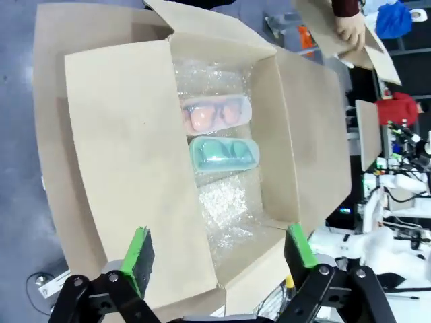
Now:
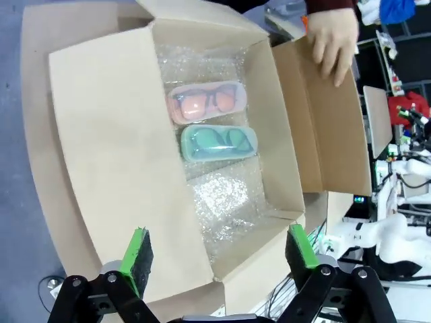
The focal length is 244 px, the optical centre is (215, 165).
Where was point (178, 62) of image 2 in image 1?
[189, 74]
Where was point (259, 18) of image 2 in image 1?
[257, 25]
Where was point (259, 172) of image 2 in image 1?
[258, 183]
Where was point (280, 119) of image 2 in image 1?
[282, 134]
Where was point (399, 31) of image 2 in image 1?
[394, 46]
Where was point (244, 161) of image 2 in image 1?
[245, 172]
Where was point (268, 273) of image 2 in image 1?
[264, 280]
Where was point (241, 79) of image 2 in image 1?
[246, 92]
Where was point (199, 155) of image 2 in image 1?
[205, 165]
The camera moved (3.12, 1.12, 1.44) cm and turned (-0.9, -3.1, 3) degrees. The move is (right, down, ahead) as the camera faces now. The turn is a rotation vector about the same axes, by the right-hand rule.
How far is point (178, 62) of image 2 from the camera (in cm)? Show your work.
In image 1: (189, 74)
Lens distortion: too large to triangulate
Depth ≈ 39.3 cm
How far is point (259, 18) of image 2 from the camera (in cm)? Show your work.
In image 1: (257, 25)
Lens distortion: too large to triangulate
Depth ≈ 188.5 cm
